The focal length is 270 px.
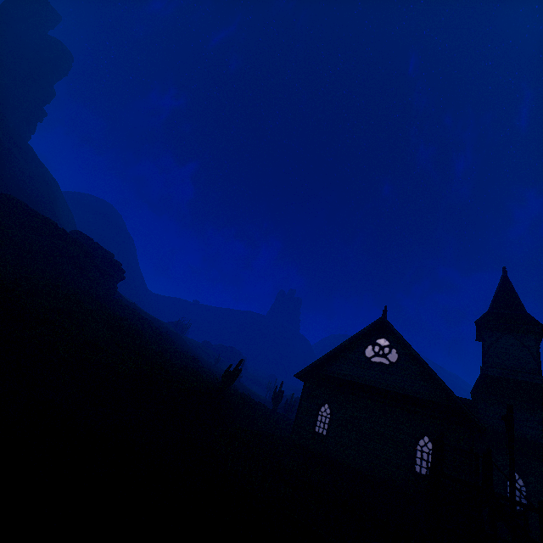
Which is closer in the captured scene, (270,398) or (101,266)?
(101,266)

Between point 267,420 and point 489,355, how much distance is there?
63.2ft

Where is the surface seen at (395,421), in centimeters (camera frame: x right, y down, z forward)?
(732, 882, 1600)

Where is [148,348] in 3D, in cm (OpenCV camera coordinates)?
(-985, 613, 2167)

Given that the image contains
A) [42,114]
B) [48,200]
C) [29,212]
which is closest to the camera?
[29,212]

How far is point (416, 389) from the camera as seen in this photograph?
1633cm

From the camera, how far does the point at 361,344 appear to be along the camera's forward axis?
64.0ft

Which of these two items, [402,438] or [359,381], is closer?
[402,438]

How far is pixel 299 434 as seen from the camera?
60.5 ft

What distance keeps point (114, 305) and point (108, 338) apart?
1838 cm

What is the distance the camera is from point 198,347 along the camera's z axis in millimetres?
70312

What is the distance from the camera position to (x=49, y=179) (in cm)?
5541

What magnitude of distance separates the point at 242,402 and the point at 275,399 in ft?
27.8

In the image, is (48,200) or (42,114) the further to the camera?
(42,114)

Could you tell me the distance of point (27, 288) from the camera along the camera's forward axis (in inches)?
700

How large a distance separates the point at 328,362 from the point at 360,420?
4.23 m

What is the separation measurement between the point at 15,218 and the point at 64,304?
1749cm

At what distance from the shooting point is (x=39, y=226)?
96.4 ft

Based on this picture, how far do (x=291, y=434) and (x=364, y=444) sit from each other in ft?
16.3

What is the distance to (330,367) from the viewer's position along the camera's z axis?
19.8 meters

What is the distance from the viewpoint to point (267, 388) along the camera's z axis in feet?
219

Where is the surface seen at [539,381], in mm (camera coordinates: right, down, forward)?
(17978, 7379, 18234)

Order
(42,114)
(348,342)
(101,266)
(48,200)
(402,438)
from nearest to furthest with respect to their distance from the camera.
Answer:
(402,438), (348,342), (101,266), (48,200), (42,114)
